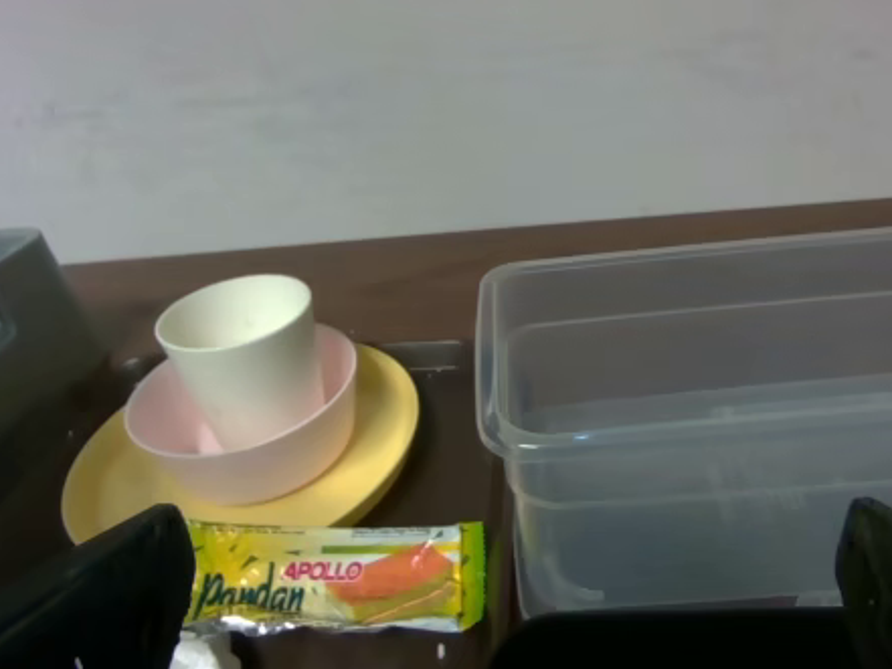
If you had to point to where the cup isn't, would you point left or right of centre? Right.
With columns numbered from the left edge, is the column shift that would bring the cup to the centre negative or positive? Positive.
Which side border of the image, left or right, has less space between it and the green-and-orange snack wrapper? Left.
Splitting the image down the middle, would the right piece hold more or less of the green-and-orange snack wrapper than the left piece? Less.
